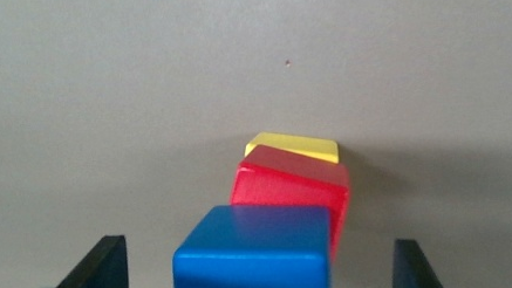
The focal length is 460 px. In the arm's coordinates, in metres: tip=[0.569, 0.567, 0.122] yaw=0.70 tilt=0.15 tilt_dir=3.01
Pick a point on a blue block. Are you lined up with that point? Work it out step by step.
Blue block: pixel (254, 285)
Spot straight below the gripper: (266, 249)
Error right in the image ≈ 0.001 m
Error up in the image ≈ -0.002 m
Image right, in the arm's axes = (cos(yaw), sin(yaw)) = (cos(0.70), sin(0.70)) = (0.765, 0.644)
Image up, in the arm's axes = (-sin(yaw), cos(yaw)) = (-0.644, 0.765)
Move = error right × image right + error up × image up = 0.001 × (0.765, 0.644) + (-0.002) × (-0.644, 0.765) = (0.002, -0.001) m
New position = tip + move = (0.569, 0.567) + (0.002, -0.001) = (0.571, 0.566) m
Length of the move = √(0.002² + (-0.001)²) = 0.002 m
Lined up (within 0.02 m)? 0.002 < 0.02, so yes
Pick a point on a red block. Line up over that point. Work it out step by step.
Red block: pixel (291, 194)
Spot straight below the gripper: (266, 249)
Error right in the image ≈ 0.006 m
Error up in the image ≈ 0.013 m
Image right, in the arm's axes = (cos(yaw), sin(yaw)) = (cos(0.70), sin(0.70)) = (0.765, 0.644)
Image up, in the arm's axes = (-sin(yaw), cos(yaw)) = (-0.644, 0.765)
Move = error right × image right + error up × image up = 0.006 × (0.765, 0.644) + 0.013 × (-0.644, 0.765) = (-0.004, 0.014) m
New position = tip + move = (0.569, 0.567) + (-0.004, 0.014) = (0.565, 0.581) m
Length of the move = √((-0.004)² + 0.014²) = 0.015 m
Already lined up (within 0.02 m)? 0.015 < 0.02, so yes
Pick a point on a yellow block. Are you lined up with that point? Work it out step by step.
Yellow block: pixel (291, 146)
Spot straight below the gripper: (266, 249)
Error right in the image ≈ 0.000 m
Error up in the image ≈ 0.025 m
Image right, in the arm's axes = (cos(yaw), sin(yaw)) = (cos(0.70), sin(0.70)) = (0.765, 0.644)
Image up, in the arm's axes = (-sin(yaw), cos(yaw)) = (-0.644, 0.765)
Move = error right × image right + error up × image up = 0.000 × (0.765, 0.644) + 0.025 × (-0.644, 0.765) = (-0.016, 0.019) m
New position = tip + move = (0.569, 0.567) + (-0.016, 0.019) = (0.553, 0.586) m
Length of the move = √((-0.016)² + 0.019²) = 0.025 m
Lined up (within 0.02 m)? 0.025 ≥ 0.02, so no
